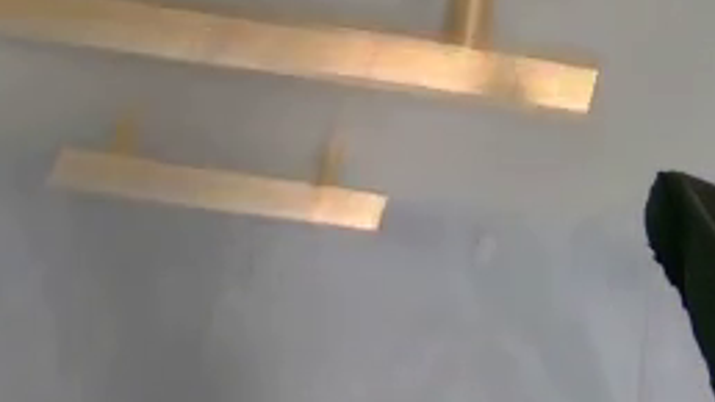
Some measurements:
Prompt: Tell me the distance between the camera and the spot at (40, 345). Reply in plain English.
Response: The spot at (40, 345) appears at a camera distance of 565mm.

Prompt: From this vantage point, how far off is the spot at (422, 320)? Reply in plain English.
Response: The spot at (422, 320) is at a depth of 600mm.

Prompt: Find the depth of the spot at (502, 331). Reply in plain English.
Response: The camera sees the spot at (502, 331) at a depth of 606mm.

